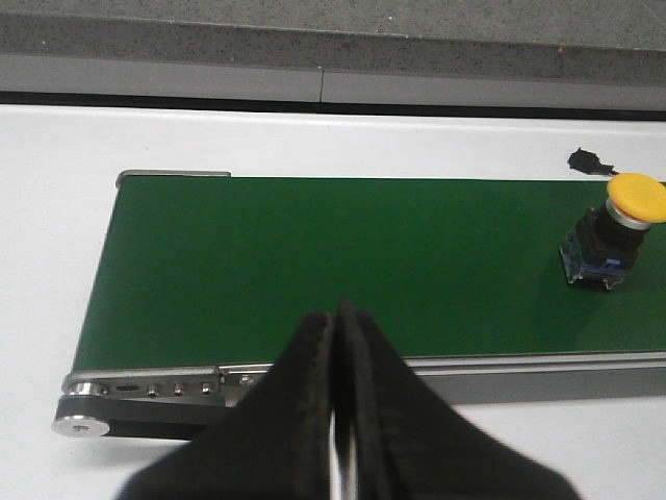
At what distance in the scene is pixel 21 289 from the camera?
1.223ft

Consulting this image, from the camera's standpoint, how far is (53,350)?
0.348 meters

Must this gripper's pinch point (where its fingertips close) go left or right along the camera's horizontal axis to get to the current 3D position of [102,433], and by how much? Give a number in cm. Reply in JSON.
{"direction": "left", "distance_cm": 12.0}

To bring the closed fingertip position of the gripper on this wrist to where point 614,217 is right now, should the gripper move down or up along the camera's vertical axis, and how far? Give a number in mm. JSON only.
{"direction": "up", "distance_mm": 40}

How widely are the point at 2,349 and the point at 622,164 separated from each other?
58.5 centimetres

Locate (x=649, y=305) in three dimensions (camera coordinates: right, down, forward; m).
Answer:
(0.210, 0.051, 0.344)

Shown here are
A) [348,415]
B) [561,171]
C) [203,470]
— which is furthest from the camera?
[561,171]

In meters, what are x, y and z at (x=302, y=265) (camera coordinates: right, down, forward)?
(-0.021, 0.024, 0.335)

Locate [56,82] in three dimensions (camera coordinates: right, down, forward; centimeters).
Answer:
(-26.8, -14.1, 50.1)

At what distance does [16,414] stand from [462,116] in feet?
1.608

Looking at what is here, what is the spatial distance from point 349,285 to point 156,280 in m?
0.119

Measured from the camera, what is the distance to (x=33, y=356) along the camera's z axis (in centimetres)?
34.3

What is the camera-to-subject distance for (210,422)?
282 millimetres

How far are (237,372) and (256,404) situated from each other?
221 millimetres

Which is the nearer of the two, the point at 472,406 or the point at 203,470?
the point at 203,470

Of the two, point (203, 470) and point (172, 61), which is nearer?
point (203, 470)

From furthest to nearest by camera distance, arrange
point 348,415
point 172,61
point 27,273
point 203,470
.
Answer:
point 172,61
point 27,273
point 348,415
point 203,470

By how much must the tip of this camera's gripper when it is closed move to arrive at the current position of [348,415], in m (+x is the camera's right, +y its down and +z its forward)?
(0.003, 0.001, -0.022)

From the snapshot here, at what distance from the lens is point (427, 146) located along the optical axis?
0.537 metres

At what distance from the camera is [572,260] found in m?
0.345

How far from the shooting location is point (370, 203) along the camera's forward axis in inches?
14.91

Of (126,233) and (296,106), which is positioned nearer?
(126,233)

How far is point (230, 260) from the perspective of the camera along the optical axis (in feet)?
1.086

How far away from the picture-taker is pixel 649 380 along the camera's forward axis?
37.9 centimetres

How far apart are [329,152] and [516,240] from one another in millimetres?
215

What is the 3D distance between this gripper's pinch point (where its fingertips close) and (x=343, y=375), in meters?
0.018

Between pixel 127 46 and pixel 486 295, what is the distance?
14.97 inches
